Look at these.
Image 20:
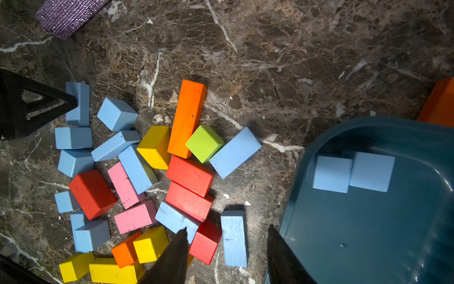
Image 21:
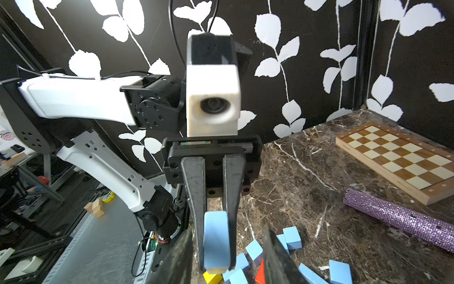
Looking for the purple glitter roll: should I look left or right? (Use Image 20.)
left
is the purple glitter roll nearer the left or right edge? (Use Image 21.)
right
